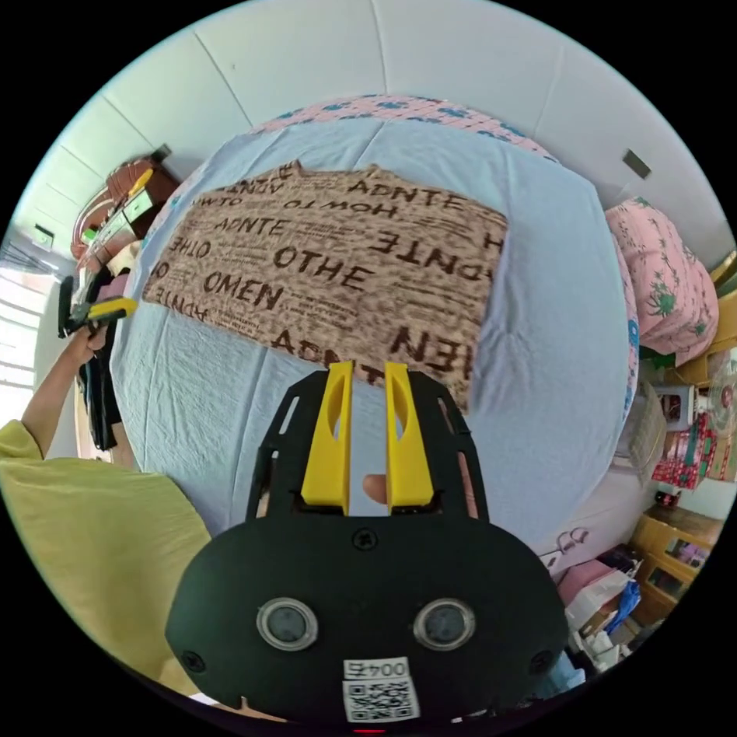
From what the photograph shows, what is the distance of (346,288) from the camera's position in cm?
24.6

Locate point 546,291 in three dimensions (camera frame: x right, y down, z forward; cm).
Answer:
(26.3, -11.5, 24.6)

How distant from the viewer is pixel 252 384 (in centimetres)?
27.8

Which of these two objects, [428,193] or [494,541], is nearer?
[494,541]

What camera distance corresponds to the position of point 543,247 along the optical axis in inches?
10.00

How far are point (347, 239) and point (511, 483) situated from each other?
0.386m

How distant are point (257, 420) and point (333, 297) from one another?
19.3 cm

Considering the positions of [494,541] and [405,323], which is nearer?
[494,541]

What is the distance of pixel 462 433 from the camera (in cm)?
7.7

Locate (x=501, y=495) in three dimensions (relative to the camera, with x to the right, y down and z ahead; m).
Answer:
(0.174, 0.164, 0.222)

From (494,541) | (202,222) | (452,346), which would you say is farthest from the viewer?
(202,222)

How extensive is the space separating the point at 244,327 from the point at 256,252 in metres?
0.120

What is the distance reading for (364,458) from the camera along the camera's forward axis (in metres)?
0.248

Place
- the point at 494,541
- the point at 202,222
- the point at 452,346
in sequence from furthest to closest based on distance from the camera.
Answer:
the point at 202,222 > the point at 452,346 > the point at 494,541

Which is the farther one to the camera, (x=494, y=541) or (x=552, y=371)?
(x=552, y=371)

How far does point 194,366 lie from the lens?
296 millimetres

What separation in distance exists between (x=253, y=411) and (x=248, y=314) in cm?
13.2

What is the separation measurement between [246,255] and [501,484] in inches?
18.98

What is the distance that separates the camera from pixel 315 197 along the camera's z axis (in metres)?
0.285

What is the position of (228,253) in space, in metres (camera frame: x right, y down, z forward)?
(-0.227, -0.188, 0.283)

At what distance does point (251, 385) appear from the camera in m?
0.278

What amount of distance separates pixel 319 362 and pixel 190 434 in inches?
10.76

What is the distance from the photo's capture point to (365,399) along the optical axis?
25.7cm
